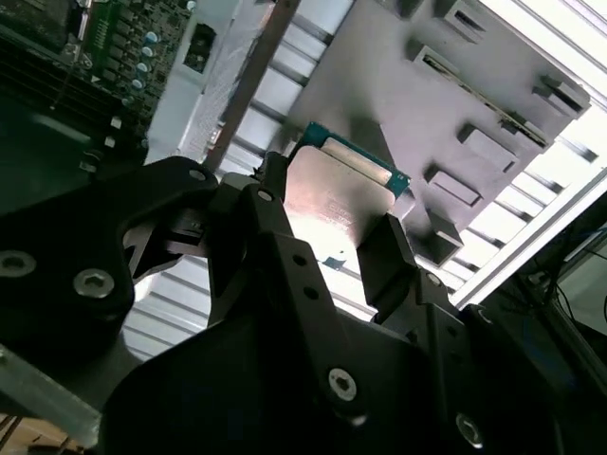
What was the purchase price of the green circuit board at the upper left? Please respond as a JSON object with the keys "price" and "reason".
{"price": null, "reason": "The purchase price of the circuit board cannot be determined from the photo."}
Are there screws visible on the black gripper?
Yes, several screws are visible on the black gripper.
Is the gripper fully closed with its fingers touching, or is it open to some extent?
Partly open, with fingers apart
The spot at column 427, row 85 and the cpu at column 341, row 190: distance? [centimeters] Return JSON.
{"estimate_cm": 22.4}
